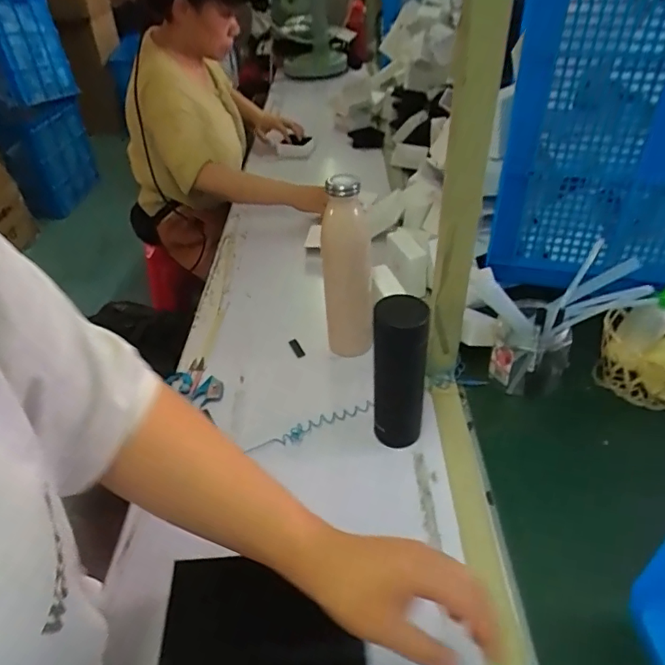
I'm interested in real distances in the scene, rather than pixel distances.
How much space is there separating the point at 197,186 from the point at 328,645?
1.12 m

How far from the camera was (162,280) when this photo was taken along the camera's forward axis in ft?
5.55

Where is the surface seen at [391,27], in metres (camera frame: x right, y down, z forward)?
(0.195, -1.011, 1.723)

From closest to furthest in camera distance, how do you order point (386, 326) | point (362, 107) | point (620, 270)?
1. point (386, 326)
2. point (620, 270)
3. point (362, 107)

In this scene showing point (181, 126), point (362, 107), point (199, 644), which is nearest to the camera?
point (199, 644)

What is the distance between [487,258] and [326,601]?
0.76 metres

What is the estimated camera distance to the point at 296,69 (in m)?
2.18

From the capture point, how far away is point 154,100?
123.6cm

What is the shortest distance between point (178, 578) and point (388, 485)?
29.9 cm

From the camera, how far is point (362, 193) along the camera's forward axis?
52.10 inches

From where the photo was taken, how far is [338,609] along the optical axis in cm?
34.6

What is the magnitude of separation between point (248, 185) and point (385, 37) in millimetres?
966

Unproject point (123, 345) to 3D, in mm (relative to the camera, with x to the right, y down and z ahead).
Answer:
(-160, 10, 399)

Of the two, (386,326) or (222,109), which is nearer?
(386,326)

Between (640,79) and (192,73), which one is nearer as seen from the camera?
(640,79)

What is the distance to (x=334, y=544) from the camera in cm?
36.4

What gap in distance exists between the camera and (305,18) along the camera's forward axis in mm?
2114

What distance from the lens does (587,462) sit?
785 mm

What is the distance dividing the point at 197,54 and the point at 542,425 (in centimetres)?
113.0

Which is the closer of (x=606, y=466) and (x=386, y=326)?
(x=386, y=326)

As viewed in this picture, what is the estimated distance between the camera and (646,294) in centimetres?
66.7

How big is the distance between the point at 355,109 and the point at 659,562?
173.6 cm

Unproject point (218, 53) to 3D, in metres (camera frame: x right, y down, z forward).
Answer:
(-0.276, -0.676, 1.257)
